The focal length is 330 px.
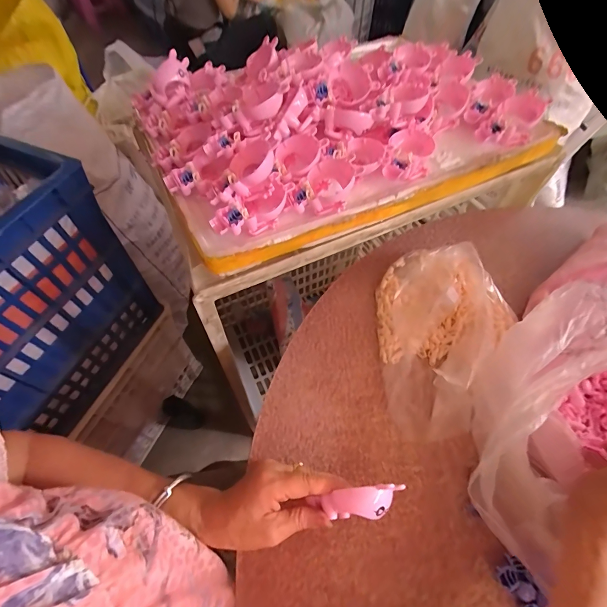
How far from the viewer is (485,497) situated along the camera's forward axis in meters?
0.325

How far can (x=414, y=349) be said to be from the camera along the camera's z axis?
451 mm

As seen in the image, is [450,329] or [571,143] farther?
[571,143]

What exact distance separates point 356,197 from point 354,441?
1.009ft

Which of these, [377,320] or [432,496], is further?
[377,320]

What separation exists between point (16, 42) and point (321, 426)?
1.322 metres

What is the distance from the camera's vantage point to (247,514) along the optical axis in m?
0.303

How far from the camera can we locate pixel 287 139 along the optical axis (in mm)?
428

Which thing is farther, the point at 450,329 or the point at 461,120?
the point at 461,120

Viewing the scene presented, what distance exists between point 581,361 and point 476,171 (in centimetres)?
27.2

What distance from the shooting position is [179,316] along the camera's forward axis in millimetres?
1263

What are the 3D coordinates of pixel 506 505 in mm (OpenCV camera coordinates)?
(201, 200, 336)

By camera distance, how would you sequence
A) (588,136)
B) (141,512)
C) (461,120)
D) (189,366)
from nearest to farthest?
1. (141,512)
2. (461,120)
3. (189,366)
4. (588,136)

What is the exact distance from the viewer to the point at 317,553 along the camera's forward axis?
0.343m

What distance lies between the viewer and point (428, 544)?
0.350m

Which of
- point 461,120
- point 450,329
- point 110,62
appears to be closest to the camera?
point 450,329

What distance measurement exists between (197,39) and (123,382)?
1.857 metres

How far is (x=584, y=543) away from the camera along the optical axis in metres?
0.271

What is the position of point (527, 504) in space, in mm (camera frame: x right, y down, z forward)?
(217, 195, 329)

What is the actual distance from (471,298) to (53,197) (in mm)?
604

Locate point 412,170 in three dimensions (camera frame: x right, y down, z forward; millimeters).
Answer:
(145, -178, 447)

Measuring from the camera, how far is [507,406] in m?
0.344

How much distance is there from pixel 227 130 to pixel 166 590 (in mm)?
465
